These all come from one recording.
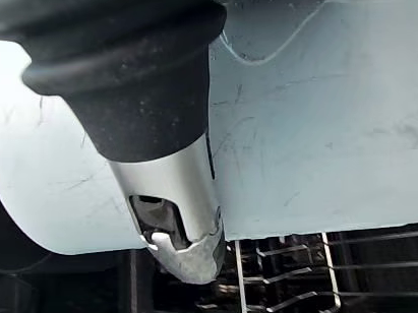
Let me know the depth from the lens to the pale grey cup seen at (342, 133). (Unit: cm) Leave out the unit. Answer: 8.3
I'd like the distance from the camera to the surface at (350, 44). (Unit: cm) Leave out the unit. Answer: 8.1
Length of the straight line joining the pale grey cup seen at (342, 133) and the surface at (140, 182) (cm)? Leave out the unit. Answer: 5.4
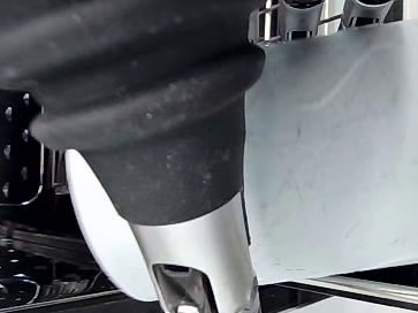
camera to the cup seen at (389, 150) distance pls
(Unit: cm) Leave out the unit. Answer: 8.9
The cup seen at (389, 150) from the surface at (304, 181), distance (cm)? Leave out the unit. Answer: 2.4
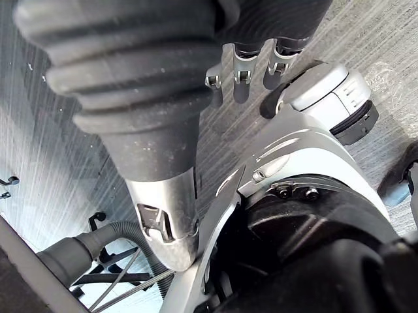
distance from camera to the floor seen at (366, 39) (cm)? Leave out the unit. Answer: 44.1
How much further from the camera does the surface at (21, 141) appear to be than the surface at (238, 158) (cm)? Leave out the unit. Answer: 53.5
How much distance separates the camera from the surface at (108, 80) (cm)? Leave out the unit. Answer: 3.6
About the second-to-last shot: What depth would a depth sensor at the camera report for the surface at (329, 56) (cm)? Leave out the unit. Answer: 9.1
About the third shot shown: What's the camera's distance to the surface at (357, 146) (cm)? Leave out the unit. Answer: 52.5
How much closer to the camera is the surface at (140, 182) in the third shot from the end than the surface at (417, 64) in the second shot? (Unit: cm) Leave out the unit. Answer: 2.3
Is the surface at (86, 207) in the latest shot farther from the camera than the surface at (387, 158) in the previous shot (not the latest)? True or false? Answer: true
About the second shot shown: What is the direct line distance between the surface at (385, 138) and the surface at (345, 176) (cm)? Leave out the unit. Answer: 1.4
